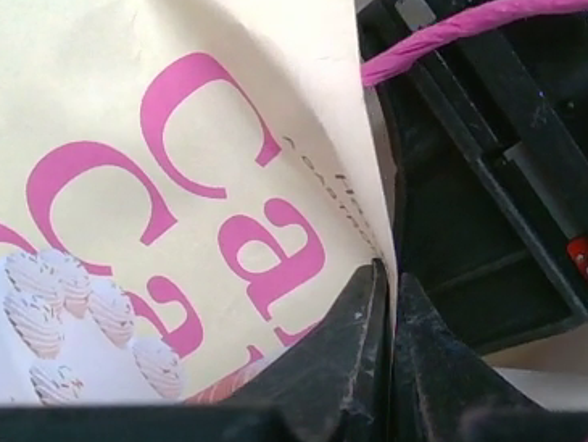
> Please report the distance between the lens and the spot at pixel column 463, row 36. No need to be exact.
16 cm
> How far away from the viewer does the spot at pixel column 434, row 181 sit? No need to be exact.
18 cm
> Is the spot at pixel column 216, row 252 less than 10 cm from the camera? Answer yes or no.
no
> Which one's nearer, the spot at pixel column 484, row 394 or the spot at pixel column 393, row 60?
the spot at pixel column 484, row 394
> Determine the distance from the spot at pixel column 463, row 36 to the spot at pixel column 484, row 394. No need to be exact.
10 cm
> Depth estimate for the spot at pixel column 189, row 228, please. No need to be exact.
18 cm
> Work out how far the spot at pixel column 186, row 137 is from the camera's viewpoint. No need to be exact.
18 cm
